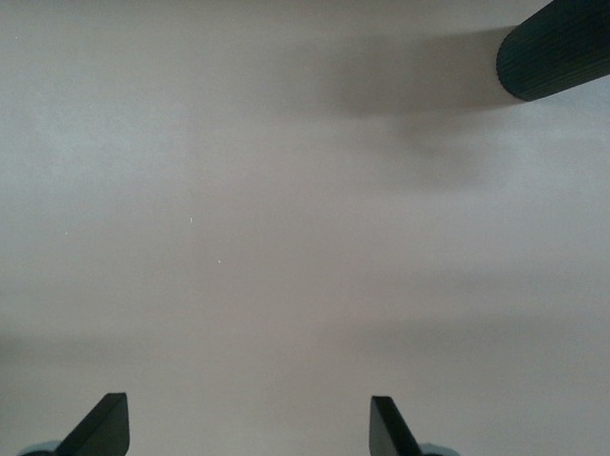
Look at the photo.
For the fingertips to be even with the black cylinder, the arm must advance 9.7 inches.
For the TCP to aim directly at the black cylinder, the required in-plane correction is 11.1 inches to the right and 9.1 inches up.
